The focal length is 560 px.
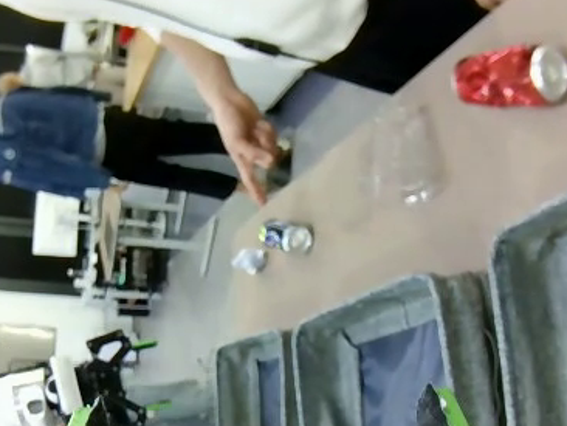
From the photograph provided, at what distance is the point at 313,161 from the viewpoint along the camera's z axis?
2893mm

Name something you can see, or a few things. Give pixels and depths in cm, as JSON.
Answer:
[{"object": "red can", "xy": [512, 75], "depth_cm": 51.0}]

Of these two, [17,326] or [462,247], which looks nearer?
[462,247]

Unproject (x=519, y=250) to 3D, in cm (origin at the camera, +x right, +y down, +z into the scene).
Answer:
(20.6, 2.9, 46.4)

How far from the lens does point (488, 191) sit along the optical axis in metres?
0.583

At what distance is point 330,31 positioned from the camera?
74.3 cm

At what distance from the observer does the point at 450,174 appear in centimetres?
64.4

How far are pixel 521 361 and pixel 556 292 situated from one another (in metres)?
0.079

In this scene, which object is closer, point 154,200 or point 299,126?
point 299,126

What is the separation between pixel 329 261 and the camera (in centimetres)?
87.5

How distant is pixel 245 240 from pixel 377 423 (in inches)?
23.09

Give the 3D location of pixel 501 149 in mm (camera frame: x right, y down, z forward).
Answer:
(232, -70, 573)

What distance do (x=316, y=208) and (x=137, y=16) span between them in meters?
0.427

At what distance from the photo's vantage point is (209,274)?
3.963m

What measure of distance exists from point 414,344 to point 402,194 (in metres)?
0.193

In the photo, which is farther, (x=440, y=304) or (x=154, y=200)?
(x=154, y=200)

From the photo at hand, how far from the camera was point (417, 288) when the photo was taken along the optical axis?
59.7cm

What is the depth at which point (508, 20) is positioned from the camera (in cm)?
56.9
